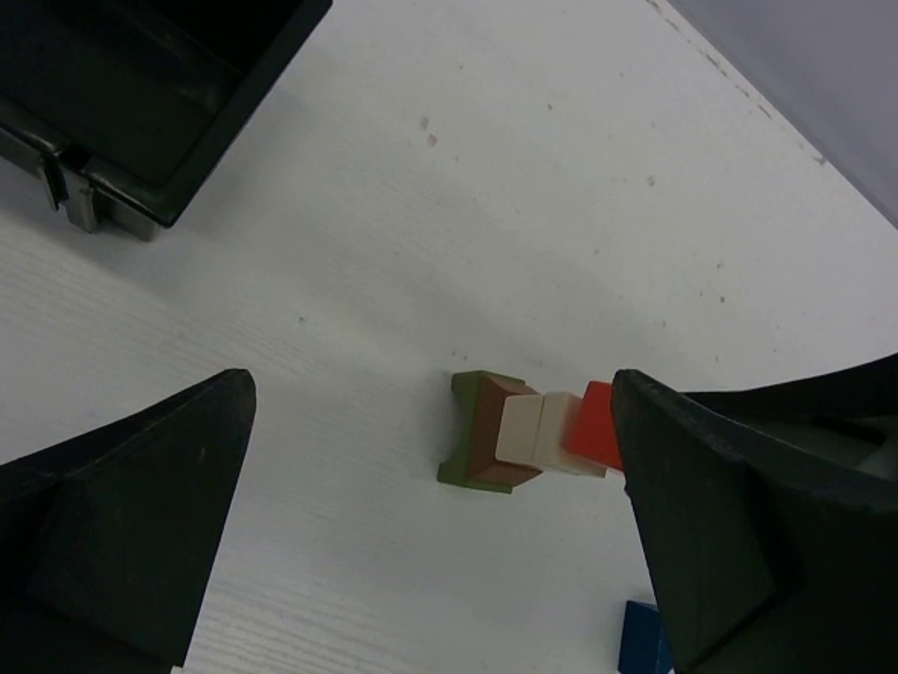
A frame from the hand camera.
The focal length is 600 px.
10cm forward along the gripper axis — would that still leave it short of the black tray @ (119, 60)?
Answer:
Yes
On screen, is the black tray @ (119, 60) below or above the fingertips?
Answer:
Above
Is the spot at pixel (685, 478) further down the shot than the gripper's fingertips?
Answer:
Yes
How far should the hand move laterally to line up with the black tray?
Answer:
14.6cm left
